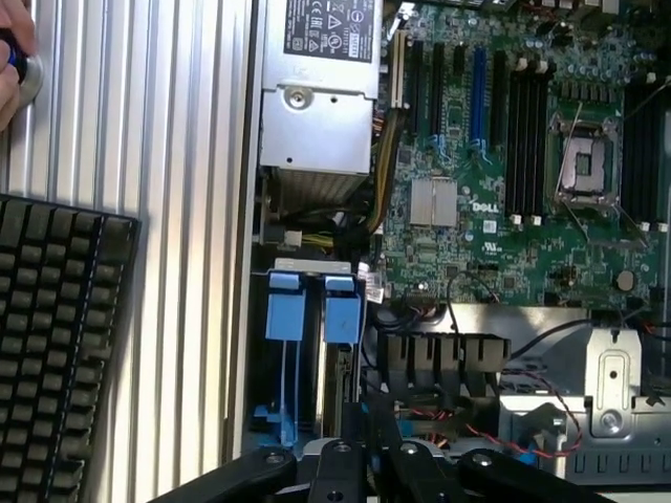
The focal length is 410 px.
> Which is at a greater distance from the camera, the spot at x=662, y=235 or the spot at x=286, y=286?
spot at x=662, y=235
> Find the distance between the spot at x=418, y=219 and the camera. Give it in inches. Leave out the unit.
14.7
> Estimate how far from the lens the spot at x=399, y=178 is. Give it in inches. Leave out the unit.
15.0
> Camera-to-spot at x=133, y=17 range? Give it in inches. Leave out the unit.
14.8
